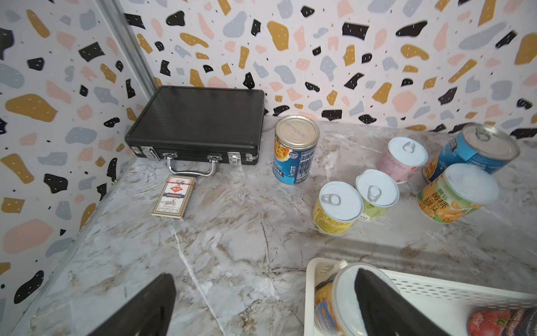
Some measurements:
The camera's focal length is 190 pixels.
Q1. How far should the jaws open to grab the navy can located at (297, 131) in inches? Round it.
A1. 3 in

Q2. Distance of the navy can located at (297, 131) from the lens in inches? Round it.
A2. 14 in

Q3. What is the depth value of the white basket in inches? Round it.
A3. 12 in

